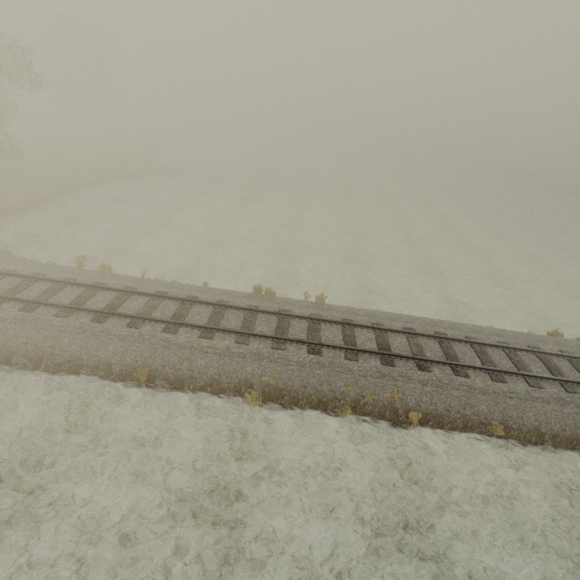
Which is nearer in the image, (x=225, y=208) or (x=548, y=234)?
(x=225, y=208)

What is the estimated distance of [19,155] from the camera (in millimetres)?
22859

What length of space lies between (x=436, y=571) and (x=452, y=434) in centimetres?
389

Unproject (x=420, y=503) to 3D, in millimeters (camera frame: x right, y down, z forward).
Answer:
(3777, 6198, 8422)

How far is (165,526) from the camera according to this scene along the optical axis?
7320 mm

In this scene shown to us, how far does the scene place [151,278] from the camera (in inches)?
638

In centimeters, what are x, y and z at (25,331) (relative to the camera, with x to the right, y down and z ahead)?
(-964, 150, 1058)

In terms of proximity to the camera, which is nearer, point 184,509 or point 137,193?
point 184,509

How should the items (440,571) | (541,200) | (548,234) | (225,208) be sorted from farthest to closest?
(541,200), (548,234), (225,208), (440,571)

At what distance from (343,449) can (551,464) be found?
719 cm

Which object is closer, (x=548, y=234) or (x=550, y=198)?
(x=548, y=234)

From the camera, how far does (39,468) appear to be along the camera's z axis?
8047mm

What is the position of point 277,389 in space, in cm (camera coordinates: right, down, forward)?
(-42, 340, 995)

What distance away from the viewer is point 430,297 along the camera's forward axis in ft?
59.4

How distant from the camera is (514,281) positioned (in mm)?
21453

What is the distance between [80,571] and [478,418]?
11.8 metres

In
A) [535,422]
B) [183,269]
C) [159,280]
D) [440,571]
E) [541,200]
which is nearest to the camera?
[440,571]

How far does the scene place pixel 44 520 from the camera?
23.4 feet

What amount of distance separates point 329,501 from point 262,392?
365 centimetres

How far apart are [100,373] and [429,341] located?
12844mm

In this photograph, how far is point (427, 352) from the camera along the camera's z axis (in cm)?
1195
